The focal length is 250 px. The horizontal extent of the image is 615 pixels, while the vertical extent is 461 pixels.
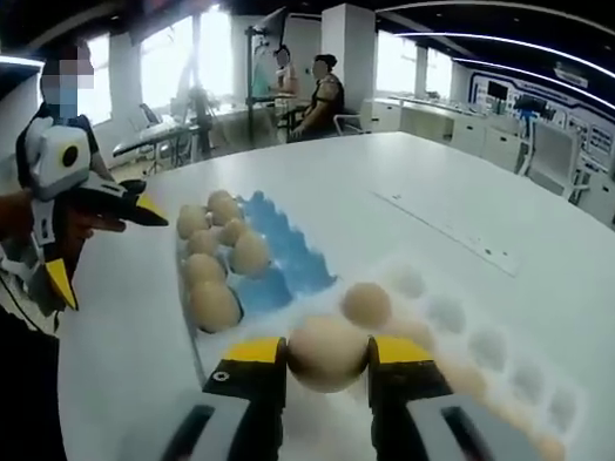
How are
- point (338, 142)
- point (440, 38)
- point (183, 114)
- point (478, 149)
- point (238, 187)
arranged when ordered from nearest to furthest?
point (238, 187) < point (183, 114) < point (338, 142) < point (478, 149) < point (440, 38)

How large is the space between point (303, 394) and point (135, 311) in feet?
0.71

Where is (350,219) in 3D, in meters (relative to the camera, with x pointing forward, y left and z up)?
(0.385, -0.067, 0.017)

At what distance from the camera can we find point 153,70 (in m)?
2.84

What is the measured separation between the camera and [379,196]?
17.99 inches

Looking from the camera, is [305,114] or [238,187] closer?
[238,187]

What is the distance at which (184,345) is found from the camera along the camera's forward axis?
201 mm

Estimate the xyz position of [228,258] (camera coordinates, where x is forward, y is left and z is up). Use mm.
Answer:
(252, 84, -30)

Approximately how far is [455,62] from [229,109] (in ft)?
20.98

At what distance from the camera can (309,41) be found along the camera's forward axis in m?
3.68

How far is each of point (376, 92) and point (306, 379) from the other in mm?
5437

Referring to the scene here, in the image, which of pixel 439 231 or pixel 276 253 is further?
pixel 439 231

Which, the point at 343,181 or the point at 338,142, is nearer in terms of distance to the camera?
the point at 343,181

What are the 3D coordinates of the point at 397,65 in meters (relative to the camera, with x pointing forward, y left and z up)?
(4.381, -1.950, 3.726)

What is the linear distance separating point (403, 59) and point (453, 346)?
6179 mm

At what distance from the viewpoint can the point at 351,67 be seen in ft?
11.69

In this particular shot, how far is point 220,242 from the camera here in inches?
10.70

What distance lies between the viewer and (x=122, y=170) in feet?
10.16

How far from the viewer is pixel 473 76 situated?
4.47m

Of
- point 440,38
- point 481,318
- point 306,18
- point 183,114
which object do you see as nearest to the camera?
point 481,318

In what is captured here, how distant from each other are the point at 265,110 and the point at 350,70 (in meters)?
2.58

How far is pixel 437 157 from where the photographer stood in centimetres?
70.5

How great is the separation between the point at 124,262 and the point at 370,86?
4746 mm
